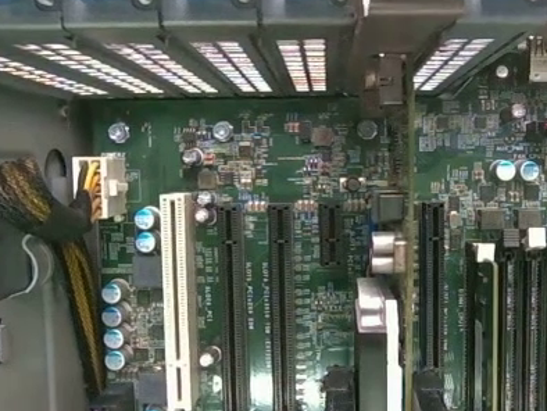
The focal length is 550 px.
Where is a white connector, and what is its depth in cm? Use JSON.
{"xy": [113, 177], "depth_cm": 20.6}
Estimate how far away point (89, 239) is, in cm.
21.5
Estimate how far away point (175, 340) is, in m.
0.212
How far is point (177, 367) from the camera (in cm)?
21.3
